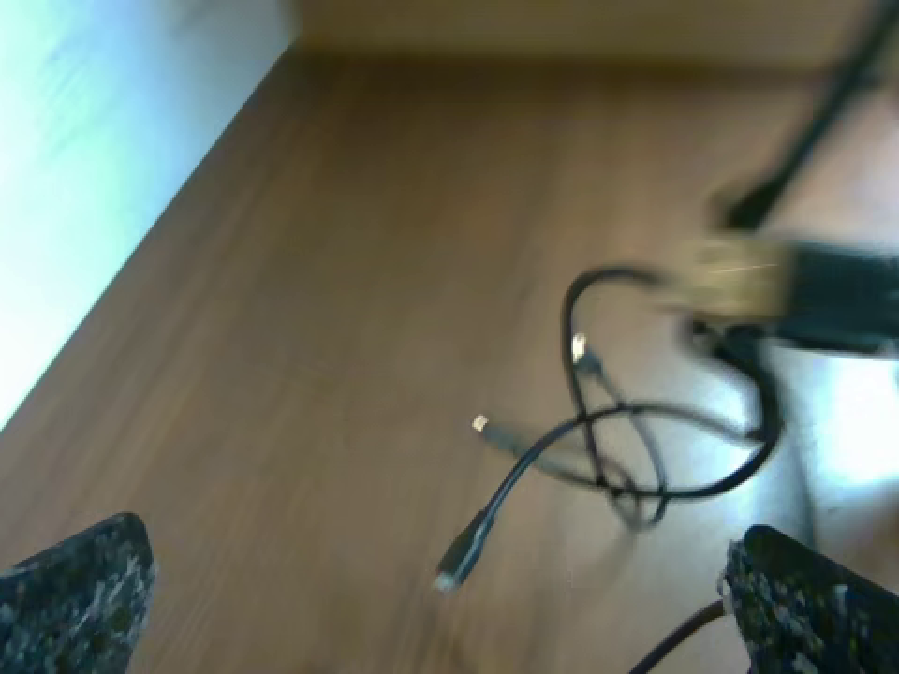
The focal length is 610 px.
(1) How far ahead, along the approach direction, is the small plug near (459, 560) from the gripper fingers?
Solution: 0.23 meters or so.
